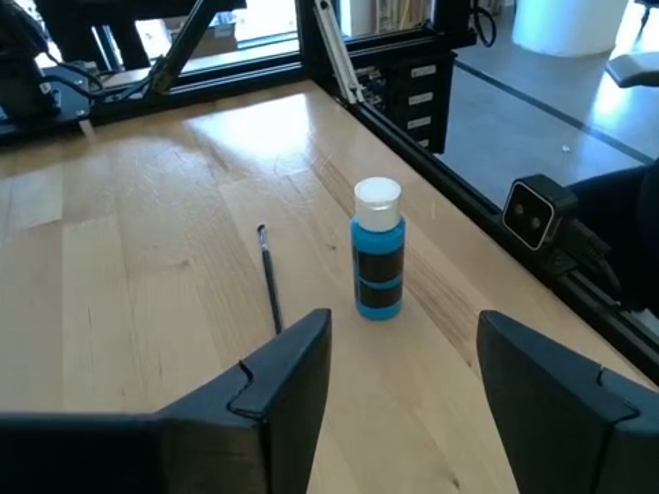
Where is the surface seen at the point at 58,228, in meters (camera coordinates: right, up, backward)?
(-0.244, 0.017, -0.418)

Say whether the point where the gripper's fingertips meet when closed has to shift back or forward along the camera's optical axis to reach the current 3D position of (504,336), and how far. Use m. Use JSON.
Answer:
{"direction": "back", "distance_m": 0.022}

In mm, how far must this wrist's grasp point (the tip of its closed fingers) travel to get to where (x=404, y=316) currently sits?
208

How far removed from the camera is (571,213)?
307 millimetres

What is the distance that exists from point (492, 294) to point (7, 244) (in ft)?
1.350

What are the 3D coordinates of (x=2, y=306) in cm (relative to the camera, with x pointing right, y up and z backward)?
(-24.5, -4.5, -34.8)

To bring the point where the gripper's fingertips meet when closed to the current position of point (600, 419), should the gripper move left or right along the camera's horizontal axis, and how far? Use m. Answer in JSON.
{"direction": "right", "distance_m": 0.018}

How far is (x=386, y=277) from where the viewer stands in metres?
0.282

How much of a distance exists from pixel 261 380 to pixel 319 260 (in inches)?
11.51

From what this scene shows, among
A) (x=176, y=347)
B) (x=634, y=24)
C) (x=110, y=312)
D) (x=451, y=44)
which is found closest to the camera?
(x=176, y=347)

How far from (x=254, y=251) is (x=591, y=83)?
9.342 ft

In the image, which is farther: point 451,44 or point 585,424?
point 451,44

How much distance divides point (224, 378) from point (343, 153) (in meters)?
0.436

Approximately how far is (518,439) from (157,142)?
1.741ft

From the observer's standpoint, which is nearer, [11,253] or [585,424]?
[585,424]

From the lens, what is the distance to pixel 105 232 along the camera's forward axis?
1.339 ft

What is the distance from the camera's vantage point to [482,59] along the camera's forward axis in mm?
2886

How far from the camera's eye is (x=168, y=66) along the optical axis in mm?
567

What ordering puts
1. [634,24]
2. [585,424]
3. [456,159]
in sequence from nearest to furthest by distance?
1. [585,424]
2. [456,159]
3. [634,24]

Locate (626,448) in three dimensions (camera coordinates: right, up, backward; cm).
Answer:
(3.7, -2.5, -5.2)

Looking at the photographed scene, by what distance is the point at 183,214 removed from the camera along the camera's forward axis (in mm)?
422

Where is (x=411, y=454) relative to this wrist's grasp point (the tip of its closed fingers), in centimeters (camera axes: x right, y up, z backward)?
(2.6, -9.3, -13.0)

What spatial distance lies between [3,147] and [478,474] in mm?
601

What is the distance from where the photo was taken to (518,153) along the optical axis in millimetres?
1966

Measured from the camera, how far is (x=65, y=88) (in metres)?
0.586

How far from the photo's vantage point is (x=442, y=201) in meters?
0.412

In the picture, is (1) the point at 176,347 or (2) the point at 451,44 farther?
(2) the point at 451,44
